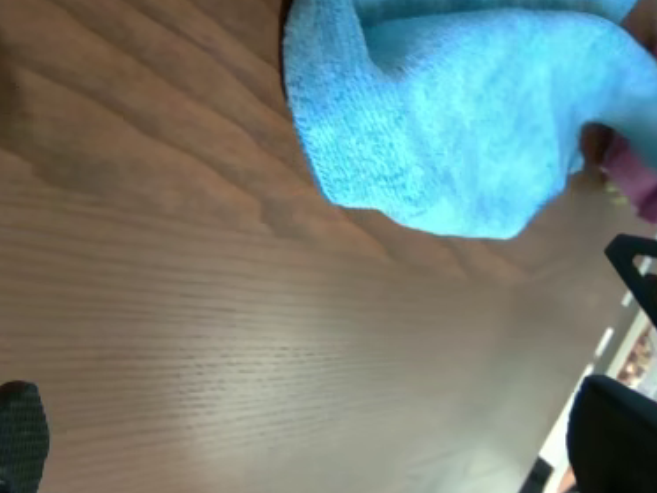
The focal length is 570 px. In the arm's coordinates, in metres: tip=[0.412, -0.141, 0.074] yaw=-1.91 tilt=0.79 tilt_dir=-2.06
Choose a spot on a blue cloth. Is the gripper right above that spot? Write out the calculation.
Blue cloth: pixel (462, 53)
Spot straight below the gripper: (57, 206)
Error right in the image ≈ 0.154 m
Error up in the image ≈ 0.011 m
Image right, in the arm's axes = (cos(yaw), sin(yaw)) = (cos(-1.91), sin(-1.91)) = (-0.333, -0.943)
Image up, in the arm's axes = (-sin(yaw), cos(yaw)) = (0.943, -0.333)
Move = error right × image right + error up × image up = 0.154 × (-0.333, -0.943) + 0.011 × (0.943, -0.333) = (-0.041, -0.149) m
New position = tip + move = (0.412, -0.141) + (-0.041, -0.149) = (0.371, -0.290) m
Distance to move = √((-0.041)² + (-0.149)²) = 0.155 m
Lined up (within 0.02 m)? 0.155 ≥ 0.02, so no
